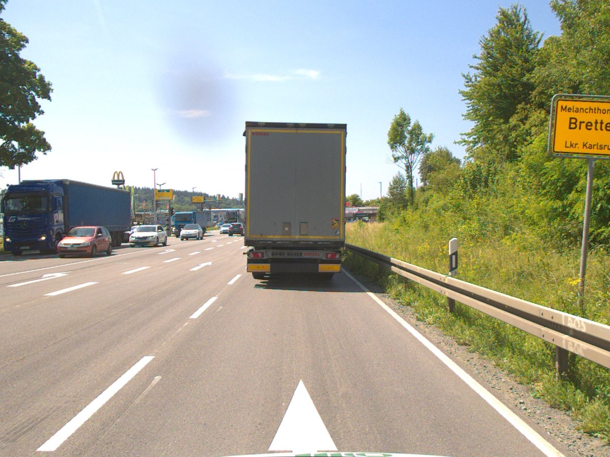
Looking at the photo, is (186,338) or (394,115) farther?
(394,115)

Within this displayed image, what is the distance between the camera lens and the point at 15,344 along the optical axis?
7.94 meters

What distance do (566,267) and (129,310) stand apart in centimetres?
860

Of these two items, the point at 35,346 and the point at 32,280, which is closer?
the point at 35,346

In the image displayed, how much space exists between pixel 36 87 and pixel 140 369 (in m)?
31.6

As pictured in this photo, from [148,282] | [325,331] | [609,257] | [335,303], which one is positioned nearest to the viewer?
[325,331]

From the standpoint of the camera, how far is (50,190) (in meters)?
33.7

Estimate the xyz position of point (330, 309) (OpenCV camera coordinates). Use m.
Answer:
(0.48, 1.45, 11.53)

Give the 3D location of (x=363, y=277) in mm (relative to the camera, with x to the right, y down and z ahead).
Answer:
(1788, 1439, 18942)

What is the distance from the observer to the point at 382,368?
22.1ft

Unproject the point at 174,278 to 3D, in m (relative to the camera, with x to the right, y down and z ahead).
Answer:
(-3.74, 1.37, 17.66)

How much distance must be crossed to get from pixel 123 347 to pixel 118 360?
0.90 metres

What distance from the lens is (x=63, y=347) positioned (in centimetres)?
768

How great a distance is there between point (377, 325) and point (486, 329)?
2.26 meters

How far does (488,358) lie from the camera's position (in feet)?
24.0

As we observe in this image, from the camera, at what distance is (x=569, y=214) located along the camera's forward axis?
621 inches

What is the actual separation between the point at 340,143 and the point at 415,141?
107 ft

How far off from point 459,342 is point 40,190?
99.1ft

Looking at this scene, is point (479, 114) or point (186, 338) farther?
point (479, 114)

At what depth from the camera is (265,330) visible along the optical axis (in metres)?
9.11

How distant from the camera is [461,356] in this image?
749 centimetres

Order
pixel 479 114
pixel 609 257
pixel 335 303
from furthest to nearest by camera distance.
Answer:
1. pixel 479 114
2. pixel 335 303
3. pixel 609 257

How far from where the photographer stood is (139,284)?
16.1m
